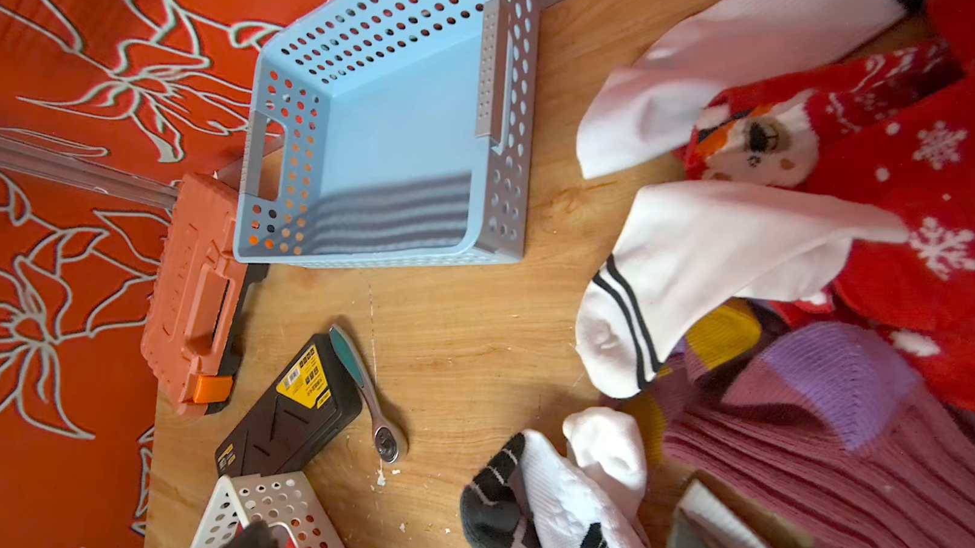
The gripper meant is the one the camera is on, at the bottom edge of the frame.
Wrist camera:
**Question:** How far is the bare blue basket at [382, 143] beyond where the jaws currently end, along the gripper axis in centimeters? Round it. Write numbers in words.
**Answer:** thirty-eight centimetres

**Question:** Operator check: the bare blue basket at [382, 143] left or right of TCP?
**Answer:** left

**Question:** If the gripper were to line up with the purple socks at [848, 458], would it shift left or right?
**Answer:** right

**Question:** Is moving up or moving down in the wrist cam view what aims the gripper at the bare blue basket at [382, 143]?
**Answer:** up

